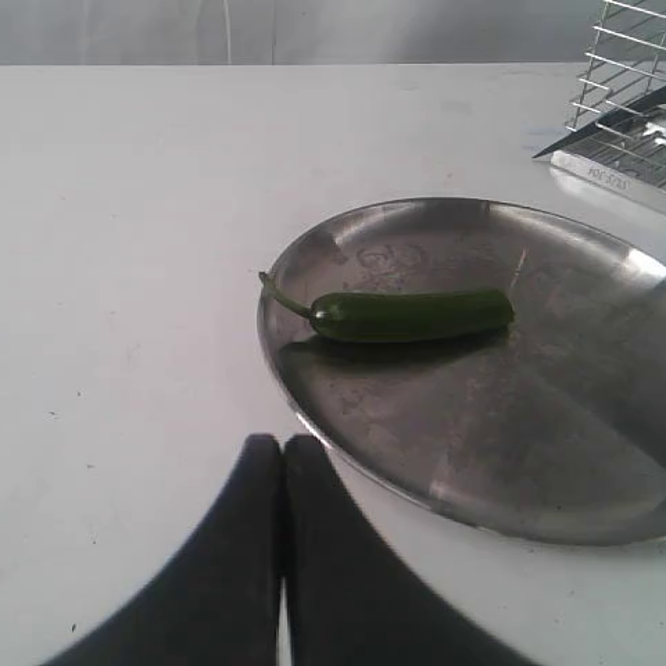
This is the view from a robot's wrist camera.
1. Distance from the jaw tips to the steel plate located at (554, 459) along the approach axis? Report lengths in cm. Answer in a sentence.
The remaining forward travel before the fingers are even with the steel plate located at (554, 459) is 16.6 cm.
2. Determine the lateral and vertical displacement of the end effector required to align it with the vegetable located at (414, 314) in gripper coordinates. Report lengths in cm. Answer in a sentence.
To center the vegetable located at (414, 314) on the tool axis, the gripper moves 7.2 cm to the right and 5.9 cm down.
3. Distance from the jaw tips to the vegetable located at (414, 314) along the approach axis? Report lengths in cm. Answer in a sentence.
The remaining forward travel before the fingers are even with the vegetable located at (414, 314) is 23.2 cm.
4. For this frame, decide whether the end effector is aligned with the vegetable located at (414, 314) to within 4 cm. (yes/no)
No.
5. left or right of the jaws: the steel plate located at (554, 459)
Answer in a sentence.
With the gripper as reference, the steel plate located at (554, 459) sits to the right.
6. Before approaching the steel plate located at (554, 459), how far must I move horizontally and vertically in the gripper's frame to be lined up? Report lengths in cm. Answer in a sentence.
In the end effector's frame, pointing the fingers straight at the steel plate located at (554, 459) calls for a shift of 12.5 cm to the right and 10.4 cm down.
